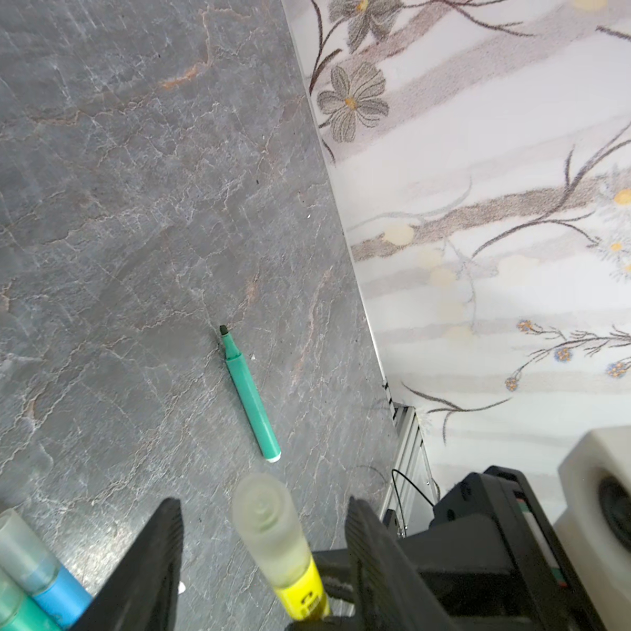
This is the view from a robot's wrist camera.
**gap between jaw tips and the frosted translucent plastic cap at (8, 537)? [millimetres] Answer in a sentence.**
The distance from the fingertips to the frosted translucent plastic cap at (8, 537) is 134 millimetres.

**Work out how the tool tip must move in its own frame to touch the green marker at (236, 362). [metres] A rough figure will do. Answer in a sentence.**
In the end effector's own frame, reaching the green marker at (236, 362) takes a move of 0.02 metres left, 0.07 metres down and 0.17 metres forward.

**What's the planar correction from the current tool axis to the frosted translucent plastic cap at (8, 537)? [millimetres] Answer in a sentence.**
Aligning the claw with the frosted translucent plastic cap at (8, 537) in the gripper's frame takes 112 millimetres left and 64 millimetres down.

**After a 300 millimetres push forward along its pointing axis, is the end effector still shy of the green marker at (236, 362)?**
no

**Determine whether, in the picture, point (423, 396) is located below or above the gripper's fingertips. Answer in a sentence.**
Point (423, 396) appears above the gripper's fingertips in the picture.

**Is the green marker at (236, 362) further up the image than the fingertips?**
Yes.

